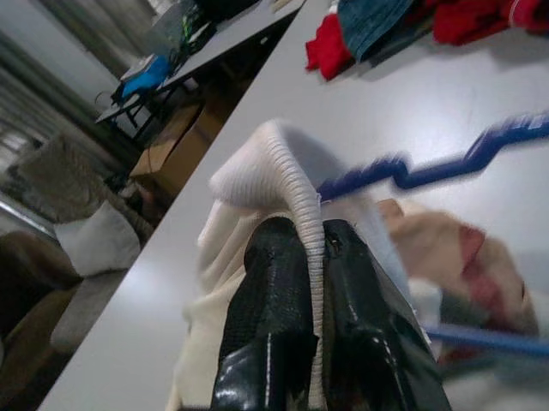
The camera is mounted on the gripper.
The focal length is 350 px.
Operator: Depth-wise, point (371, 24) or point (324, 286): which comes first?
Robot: Point (324, 286).
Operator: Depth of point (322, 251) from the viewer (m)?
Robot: 0.074 m.
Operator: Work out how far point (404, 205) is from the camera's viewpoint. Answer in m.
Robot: 0.297 m.
